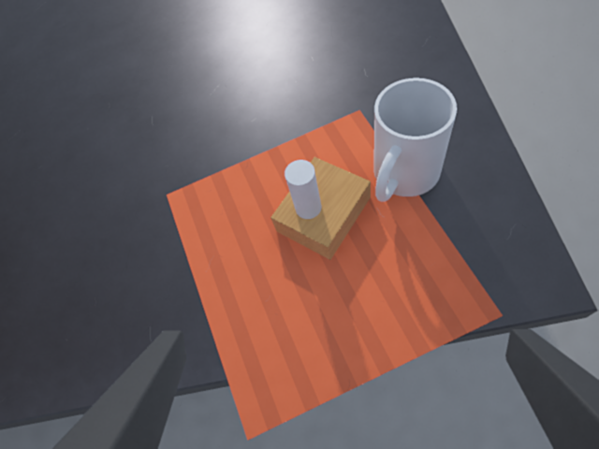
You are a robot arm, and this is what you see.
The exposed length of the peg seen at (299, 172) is 63mm.
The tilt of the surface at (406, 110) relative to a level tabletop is 90 deg.
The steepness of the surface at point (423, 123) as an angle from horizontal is 90 deg.
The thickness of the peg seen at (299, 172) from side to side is 27mm.
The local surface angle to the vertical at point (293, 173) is 90 deg.
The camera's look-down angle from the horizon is 61 deg.
